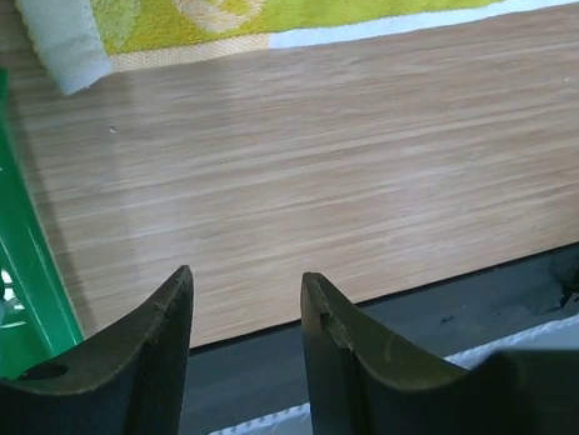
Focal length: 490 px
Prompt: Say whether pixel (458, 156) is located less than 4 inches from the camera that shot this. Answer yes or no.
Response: No.

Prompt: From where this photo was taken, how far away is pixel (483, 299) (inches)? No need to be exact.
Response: About 15 inches.

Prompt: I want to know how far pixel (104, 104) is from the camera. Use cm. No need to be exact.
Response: About 17 centimeters.

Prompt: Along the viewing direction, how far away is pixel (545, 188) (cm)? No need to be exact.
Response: About 32 centimeters.

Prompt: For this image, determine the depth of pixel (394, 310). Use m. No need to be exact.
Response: About 0.34 meters.

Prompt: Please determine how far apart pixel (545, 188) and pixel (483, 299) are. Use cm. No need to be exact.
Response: About 11 centimeters.

